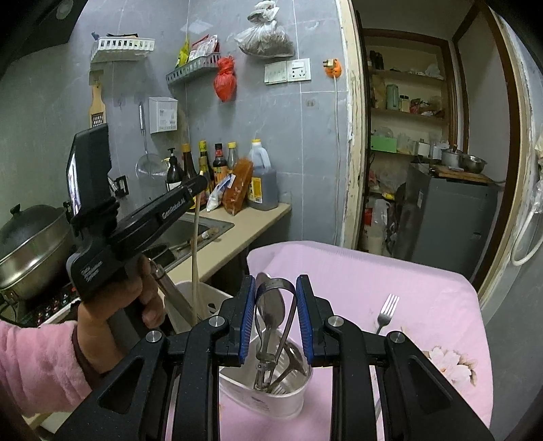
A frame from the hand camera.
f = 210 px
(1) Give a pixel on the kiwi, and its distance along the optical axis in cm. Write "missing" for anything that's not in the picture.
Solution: missing
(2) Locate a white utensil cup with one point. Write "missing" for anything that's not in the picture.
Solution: (292, 404)
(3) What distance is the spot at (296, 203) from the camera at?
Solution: 78.7 centimeters
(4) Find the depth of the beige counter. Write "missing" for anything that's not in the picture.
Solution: 61.8 centimeters
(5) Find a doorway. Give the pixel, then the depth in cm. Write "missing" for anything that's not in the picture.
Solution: (424, 136), 138.1 centimeters
